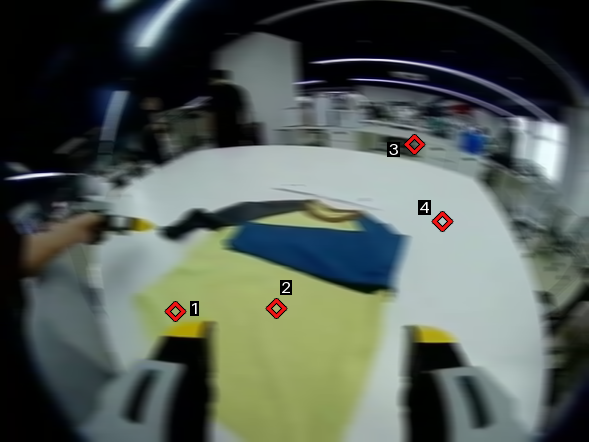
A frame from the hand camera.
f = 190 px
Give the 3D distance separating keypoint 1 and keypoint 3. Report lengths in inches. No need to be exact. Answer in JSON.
{"estimate_in": 191}
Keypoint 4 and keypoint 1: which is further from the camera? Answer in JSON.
{"estimate": "keypoint 4"}
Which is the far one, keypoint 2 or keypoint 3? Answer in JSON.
{"estimate": "keypoint 3"}
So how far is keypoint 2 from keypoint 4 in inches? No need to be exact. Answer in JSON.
{"estimate_in": 16}
